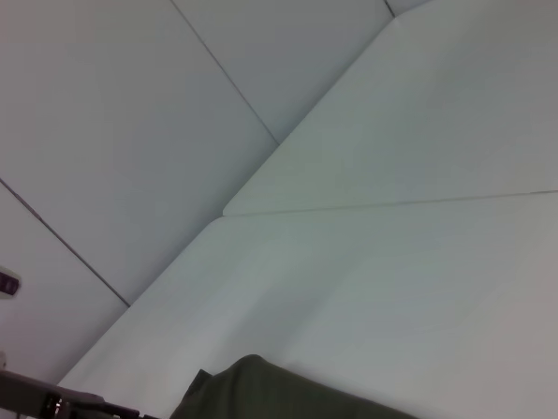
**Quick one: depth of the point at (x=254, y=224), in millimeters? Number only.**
821

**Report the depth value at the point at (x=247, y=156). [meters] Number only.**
1.017

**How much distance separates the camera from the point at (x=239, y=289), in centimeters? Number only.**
68.8

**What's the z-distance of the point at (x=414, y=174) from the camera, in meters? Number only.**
0.631

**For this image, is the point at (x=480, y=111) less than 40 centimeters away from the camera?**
No

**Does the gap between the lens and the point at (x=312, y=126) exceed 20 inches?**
Yes

